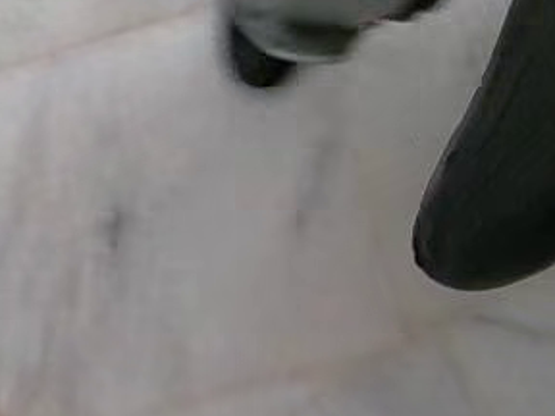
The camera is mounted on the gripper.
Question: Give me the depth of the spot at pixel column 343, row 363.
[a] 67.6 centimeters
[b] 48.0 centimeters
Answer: [a] 67.6 centimeters

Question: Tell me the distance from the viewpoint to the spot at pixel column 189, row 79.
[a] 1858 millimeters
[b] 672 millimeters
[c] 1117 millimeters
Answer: [b] 672 millimeters

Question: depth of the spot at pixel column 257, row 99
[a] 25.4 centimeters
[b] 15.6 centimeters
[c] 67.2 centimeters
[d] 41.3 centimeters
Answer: [c] 67.2 centimeters

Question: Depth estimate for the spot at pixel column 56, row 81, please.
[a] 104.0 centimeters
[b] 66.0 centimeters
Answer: [b] 66.0 centimeters

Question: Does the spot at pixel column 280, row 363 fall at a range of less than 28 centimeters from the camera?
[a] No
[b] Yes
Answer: [a] No

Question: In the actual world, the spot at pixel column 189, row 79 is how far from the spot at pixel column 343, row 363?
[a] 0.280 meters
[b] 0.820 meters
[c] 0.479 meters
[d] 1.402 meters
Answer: [a] 0.280 meters

